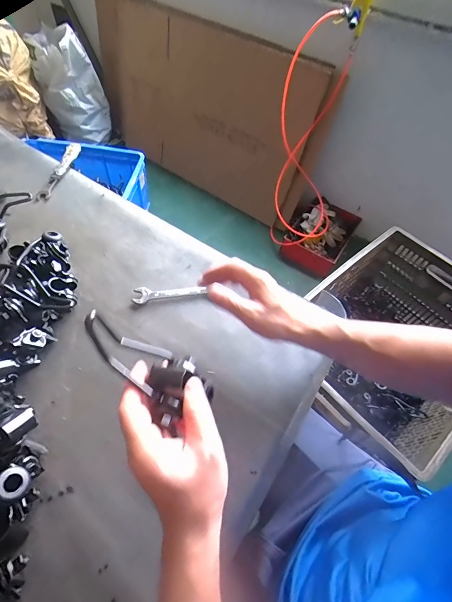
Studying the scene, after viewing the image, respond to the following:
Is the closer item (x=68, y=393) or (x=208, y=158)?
(x=68, y=393)

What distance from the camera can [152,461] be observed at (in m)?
0.24

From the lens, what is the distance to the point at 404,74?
1.853 ft

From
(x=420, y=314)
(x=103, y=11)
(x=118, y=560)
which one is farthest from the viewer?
(x=103, y=11)

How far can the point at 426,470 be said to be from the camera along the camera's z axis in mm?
725

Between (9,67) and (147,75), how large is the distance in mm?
641

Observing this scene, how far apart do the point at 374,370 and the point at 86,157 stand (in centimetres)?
157.9

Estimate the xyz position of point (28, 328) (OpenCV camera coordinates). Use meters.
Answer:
(-0.278, 0.039, 0.431)

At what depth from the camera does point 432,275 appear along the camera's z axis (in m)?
1.19

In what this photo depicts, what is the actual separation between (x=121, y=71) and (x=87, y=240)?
160.3cm

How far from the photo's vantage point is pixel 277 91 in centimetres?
110.0

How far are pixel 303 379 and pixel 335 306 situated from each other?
0.17m

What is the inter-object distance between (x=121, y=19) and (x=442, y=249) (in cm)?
178.6

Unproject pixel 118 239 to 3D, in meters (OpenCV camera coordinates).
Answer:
(-0.201, -0.116, 0.574)

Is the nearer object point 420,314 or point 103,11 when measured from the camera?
point 420,314

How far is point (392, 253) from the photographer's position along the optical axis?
1225mm

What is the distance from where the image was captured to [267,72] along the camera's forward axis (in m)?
1.09

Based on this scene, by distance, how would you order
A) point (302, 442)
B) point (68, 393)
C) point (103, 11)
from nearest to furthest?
point (68, 393) → point (302, 442) → point (103, 11)

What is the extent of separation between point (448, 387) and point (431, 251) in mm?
929

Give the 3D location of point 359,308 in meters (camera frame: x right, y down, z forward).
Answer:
(0.563, 0.030, 1.332)

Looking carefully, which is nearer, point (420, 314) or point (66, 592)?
point (66, 592)

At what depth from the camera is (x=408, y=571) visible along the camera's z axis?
1.009 ft

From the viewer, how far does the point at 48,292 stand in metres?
0.46
